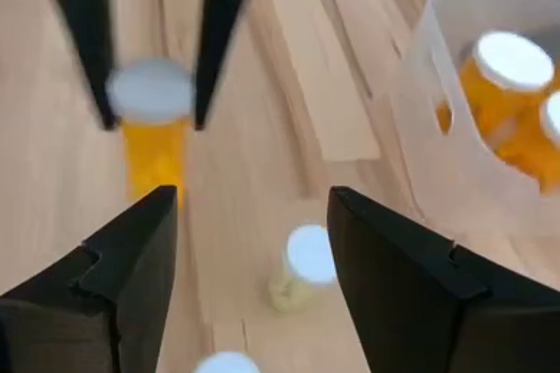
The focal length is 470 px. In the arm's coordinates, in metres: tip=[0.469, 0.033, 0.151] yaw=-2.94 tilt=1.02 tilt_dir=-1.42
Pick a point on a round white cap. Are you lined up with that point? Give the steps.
Round white cap: pixel (151, 85)
Going straight down, the gripper lands at: (210, 349)
Gap right in the image ≈ -0.030 m
Gap up in the image ≈ 0.045 m
Image right, in the arm's axes = (cos(yaw), sin(yaw)) = (cos(-2.94), sin(-2.94)) = (-0.980, -0.200)
Image up, in the arm's axes = (-sin(yaw), cos(yaw)) = (0.200, -0.980)
Move = gap right × image right + gap up × image up = -0.030 × (-0.980, -0.200) + 0.045 × (0.200, -0.980) = (0.038, -0.038) m
Goal = tip + move = (0.469, 0.033) + (0.038, -0.038) = (0.507, -0.005) m
Length of the move = √(0.038² + (-0.038)²) = 0.054 m
Lined up (within 0.02 m)? 0.054 ≥ 0.02, so no
